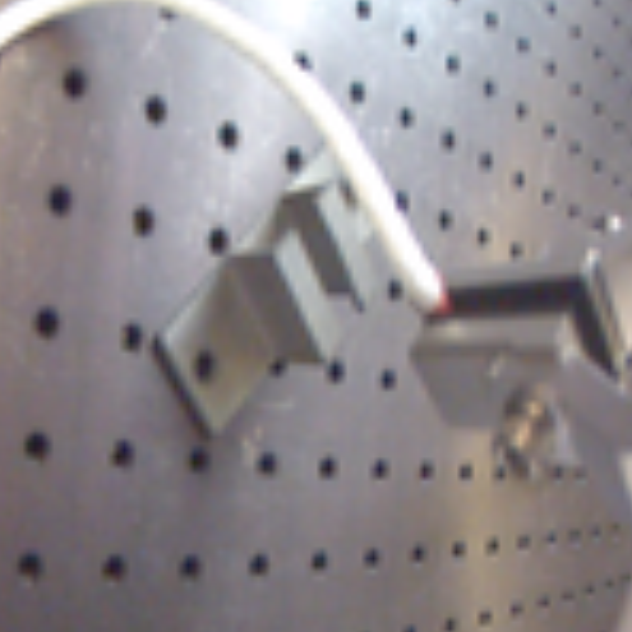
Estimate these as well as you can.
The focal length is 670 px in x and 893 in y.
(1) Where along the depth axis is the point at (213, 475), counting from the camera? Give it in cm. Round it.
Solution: 20cm.
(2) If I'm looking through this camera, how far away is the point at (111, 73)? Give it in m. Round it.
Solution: I'd say 0.18m.
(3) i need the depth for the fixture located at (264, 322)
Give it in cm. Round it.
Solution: 20cm, roughly.
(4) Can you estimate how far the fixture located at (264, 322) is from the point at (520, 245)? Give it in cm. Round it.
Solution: About 15cm apart.
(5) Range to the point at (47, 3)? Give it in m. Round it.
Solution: The depth is 0.16m.
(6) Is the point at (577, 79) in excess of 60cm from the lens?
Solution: no
